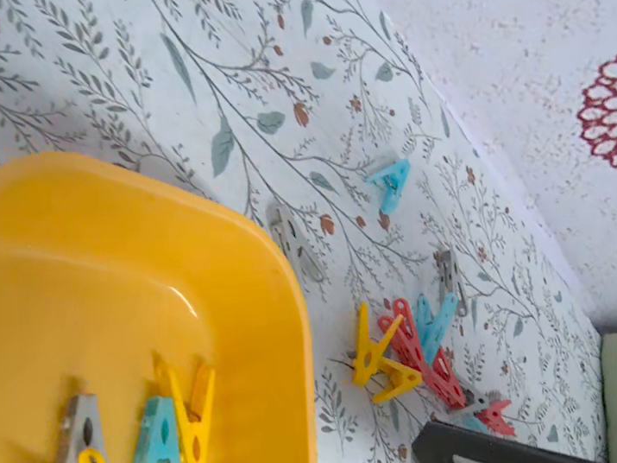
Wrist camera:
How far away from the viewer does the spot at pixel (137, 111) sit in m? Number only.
0.321
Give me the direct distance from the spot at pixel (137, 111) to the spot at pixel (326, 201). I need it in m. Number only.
0.156
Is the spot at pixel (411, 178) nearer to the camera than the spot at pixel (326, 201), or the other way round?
spot at pixel (326, 201)
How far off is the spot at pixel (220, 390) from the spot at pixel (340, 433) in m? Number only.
0.119
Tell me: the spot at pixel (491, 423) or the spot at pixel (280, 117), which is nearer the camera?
spot at pixel (280, 117)
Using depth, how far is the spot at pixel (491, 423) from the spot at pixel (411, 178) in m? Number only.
0.220
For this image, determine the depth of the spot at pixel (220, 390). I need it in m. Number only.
0.289
